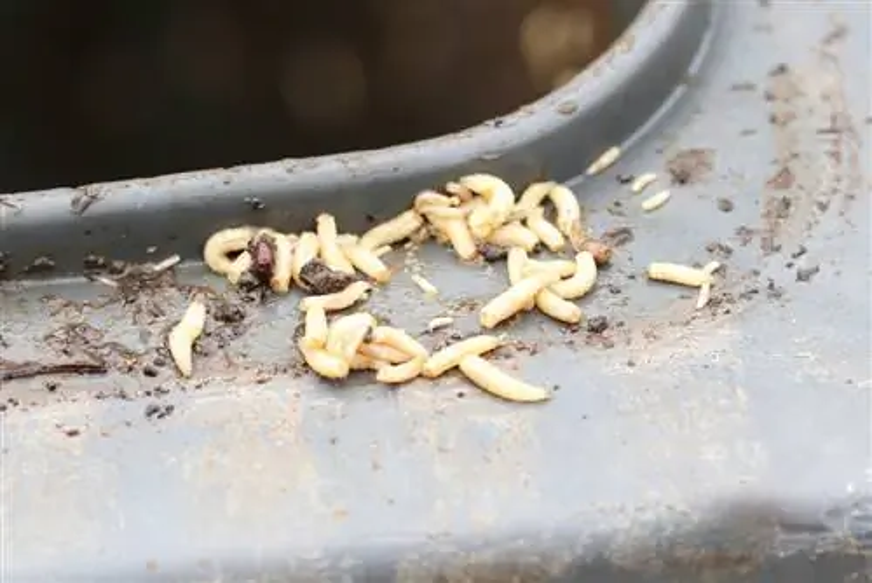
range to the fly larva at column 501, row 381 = 28.2 centimeters.
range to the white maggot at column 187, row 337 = 28.9 centimeters.
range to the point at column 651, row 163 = 31.8 centimeters.
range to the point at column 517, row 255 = 30.1 centimeters.
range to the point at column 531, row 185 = 31.2 centimeters.
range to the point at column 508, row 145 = 30.9 centimeters.
